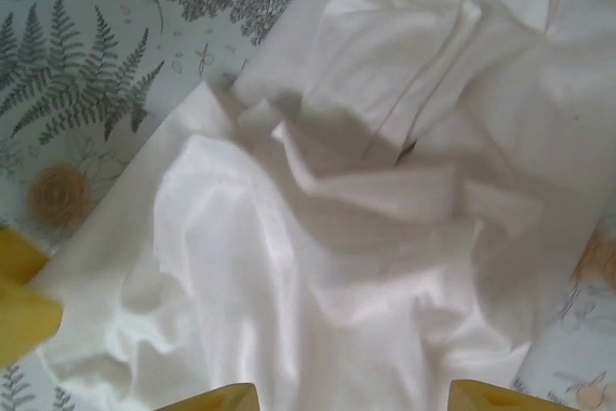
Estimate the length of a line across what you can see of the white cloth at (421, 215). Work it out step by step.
Actual span ≈ 22.0 cm
Edges: (193, 93), (558, 288)
Span in the image = sqrt((558 - 193)^2 + (288 - 93)^2) = 414 px
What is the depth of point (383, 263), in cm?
17.8
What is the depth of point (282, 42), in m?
0.26
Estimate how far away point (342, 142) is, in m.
0.24
